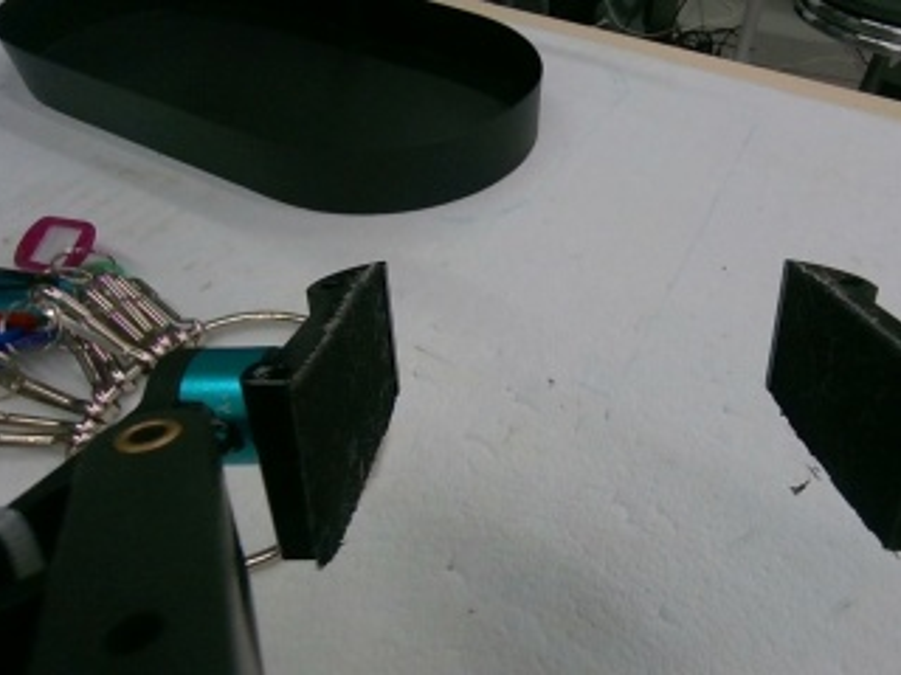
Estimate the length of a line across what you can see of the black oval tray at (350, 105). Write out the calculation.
True span: about 23.2 cm
Opposite edges: (54, 106), (536, 106)
Span in pixels = 536 - 54 = 482 px
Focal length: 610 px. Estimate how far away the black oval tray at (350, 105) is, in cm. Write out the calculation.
Depth = focal length * true span / span in pixels = 610 * 23.2 / 482 = 29.4 cm
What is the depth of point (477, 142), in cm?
24.6
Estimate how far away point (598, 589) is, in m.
0.147
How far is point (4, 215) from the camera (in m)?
0.240
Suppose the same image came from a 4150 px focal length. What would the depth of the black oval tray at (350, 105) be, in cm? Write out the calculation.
Depth = focal length * true span / span in pixels = 4150 * 23.2 / 482 = 199.8 cm
